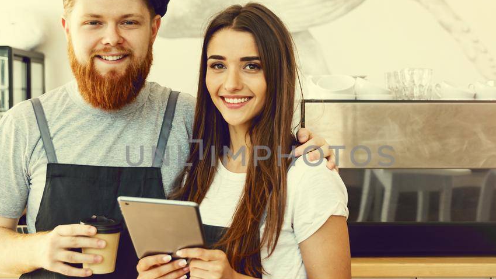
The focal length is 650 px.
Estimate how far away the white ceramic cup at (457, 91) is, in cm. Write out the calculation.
Edges: (433, 90), (474, 93)
Real size ≈ 13.7 cm
Size in the image = sqrt((474 - 433)^2 + (93 - 90)^2) = 41 px
Distance = focal length * real size / size in the image = 650 * 13.7 / 41 = 217.2 cm
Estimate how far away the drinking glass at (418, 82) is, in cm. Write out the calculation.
Edges: (418, 68), (418, 99)
Real size ≈ 10.6 cm
Size in the image = 99 - 68 = 31 px
Distance = focal length * real size / size in the image = 650 * 10.6 / 31 = 222.3 cm
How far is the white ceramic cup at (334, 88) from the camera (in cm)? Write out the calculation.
Edges: (313, 81), (355, 81)
Real size ≈ 13.9 cm
Size in the image = 355 - 313 = 42 px
Distance = focal length * real size / size in the image = 650 * 13.9 / 42 = 215.1 cm
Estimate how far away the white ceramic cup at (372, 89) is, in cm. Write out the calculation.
Edges: (354, 92), (390, 94)
Real size ≈ 11.9 cm
Size in the image = sqrt((390 - 354)^2 + (94 - 92)^2) = 36 px
Distance = focal length * real size / size in the image = 650 * 11.9 / 36 = 214.9 cm
